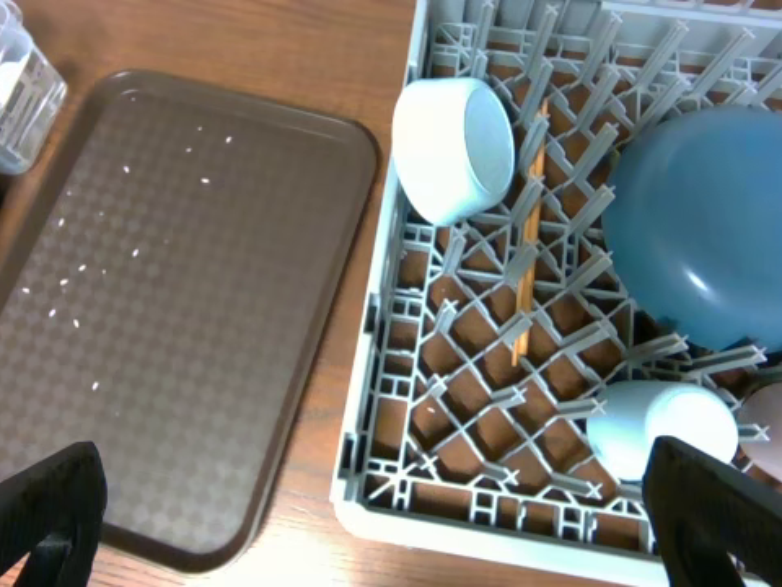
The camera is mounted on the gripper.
Q1. how far left-right is the chopstick at (x=531, y=227) relative to the hand
Answer in a sentence.
A1. That's 13.0cm to the right.

Q2. After a 20cm push forward along its pointing axis, is the end effector still shy of the chopstick at (x=531, y=227)? Answer yes or no.
A2. Yes.

